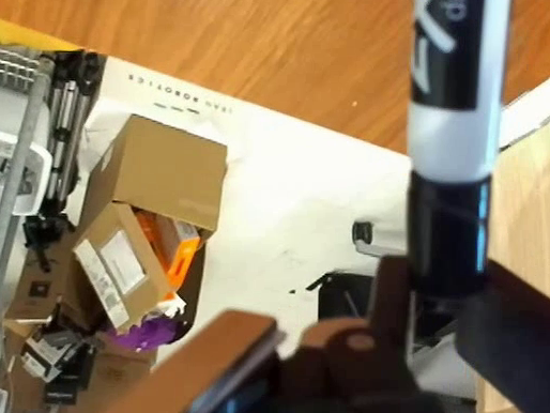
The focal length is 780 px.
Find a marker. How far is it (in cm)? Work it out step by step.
Location: (476, 0)
Opposite edges: (411, 58), (505, 66)
Span in the image = √((505 − 411)² + (66 − 58)²) = 94 px
True span ≈ 1.6 cm
Depth = focal length × true span ÷ span in the image = 780 × 1.6 ÷ 94 = 13.3 cm
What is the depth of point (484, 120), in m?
0.139
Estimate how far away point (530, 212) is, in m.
0.456
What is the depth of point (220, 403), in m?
0.104
